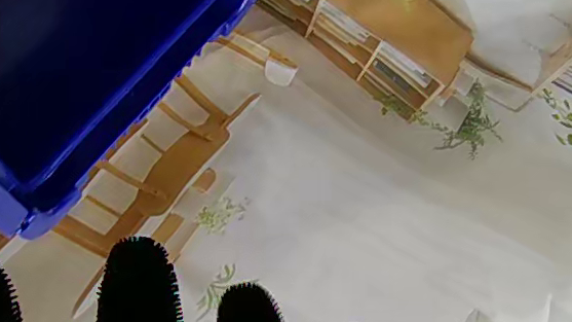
Operator: Depth-wise, the spot at pixel column 152, row 119 or the spot at pixel column 100, row 267: which comes first?
Robot: the spot at pixel column 100, row 267
Operator: Next, the distance between the spot at pixel column 69, row 260 and the spot at pixel column 87, row 115.
Robot: 0.462 m
Operator: I'm trying to tell which is farther from the camera, the spot at pixel column 69, row 260 or the spot at pixel column 48, row 58.
Robot: the spot at pixel column 69, row 260
Operator: Distance of the spot at pixel column 311, row 291 from the lens?
Robot: 0.699 m
